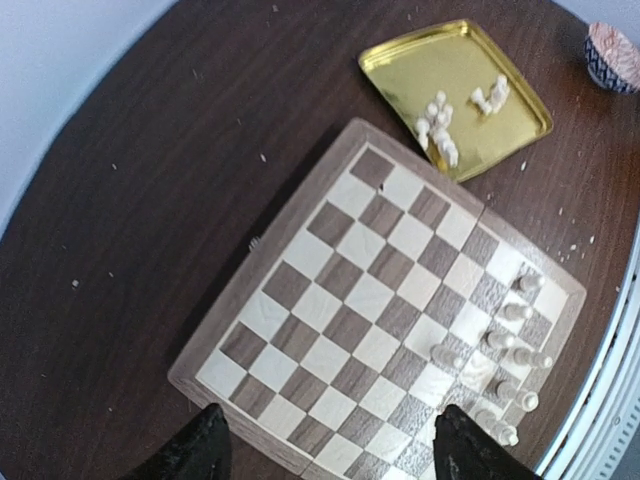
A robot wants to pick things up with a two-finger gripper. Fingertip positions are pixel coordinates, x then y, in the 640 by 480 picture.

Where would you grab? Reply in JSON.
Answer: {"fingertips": [[473, 78], [515, 121]]}

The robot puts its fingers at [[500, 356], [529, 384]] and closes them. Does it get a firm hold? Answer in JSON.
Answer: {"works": false, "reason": "blocked"}

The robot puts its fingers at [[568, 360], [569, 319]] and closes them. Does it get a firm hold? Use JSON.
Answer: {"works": false, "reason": "misses"}

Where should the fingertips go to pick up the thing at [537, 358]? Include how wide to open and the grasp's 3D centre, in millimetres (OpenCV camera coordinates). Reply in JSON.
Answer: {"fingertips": [[524, 340], [531, 370]], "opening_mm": 29, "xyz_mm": [171, 91, 246]}

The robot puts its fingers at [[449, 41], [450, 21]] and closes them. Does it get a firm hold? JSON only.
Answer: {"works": true}

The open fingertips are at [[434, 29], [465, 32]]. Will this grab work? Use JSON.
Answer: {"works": false, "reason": "too_narrow"}

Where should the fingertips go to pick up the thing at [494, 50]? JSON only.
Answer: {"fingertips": [[473, 51], [505, 51]]}

